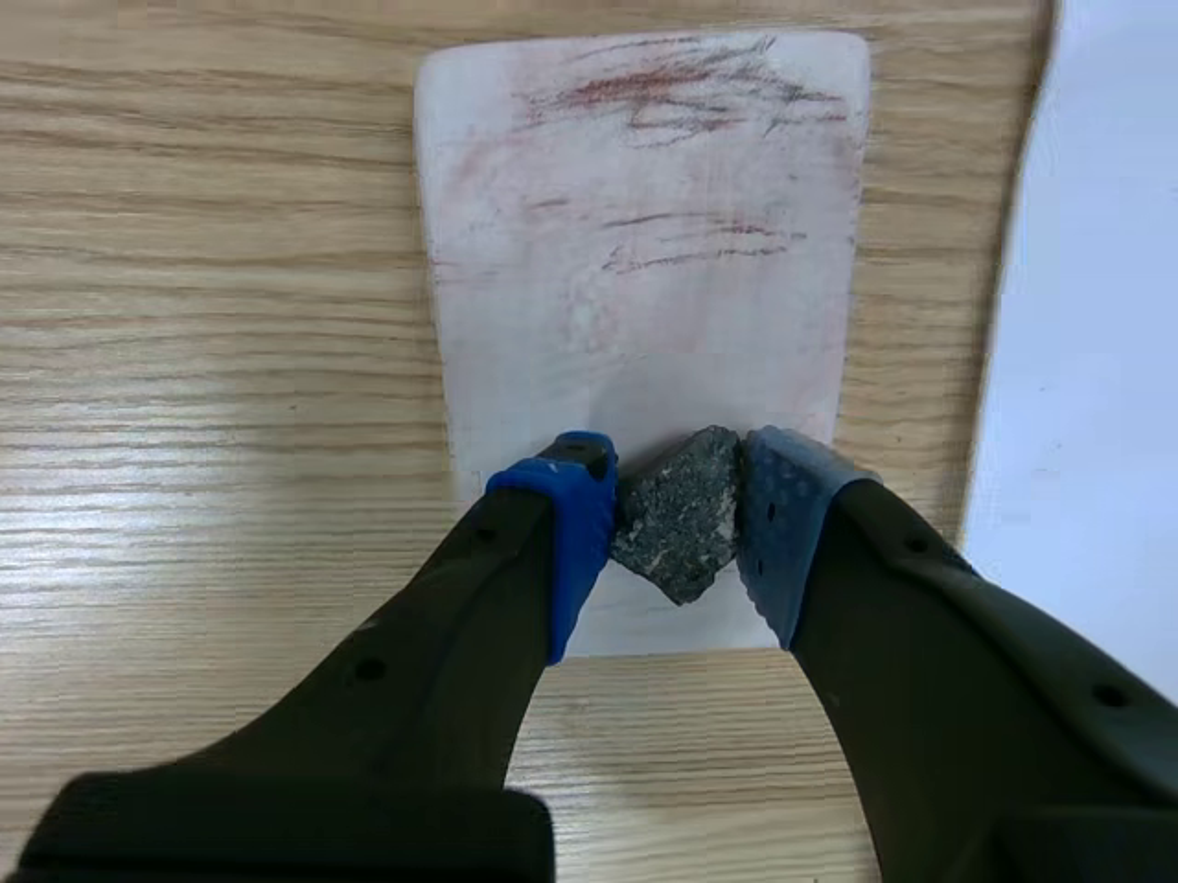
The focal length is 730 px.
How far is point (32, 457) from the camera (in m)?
0.125
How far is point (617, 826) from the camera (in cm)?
16.8
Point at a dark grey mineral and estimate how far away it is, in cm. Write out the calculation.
Location: (676, 504)
Opposite edges: (617, 511), (735, 518)
Size in the image = √((735 − 617)² + (518 − 511)²) = 118 px
Physical size ≈ 2.1 cm
Depth = focal length × physical size ÷ size in the image = 730 × 2.1 ÷ 118 = 13.0 cm
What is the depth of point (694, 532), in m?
0.130
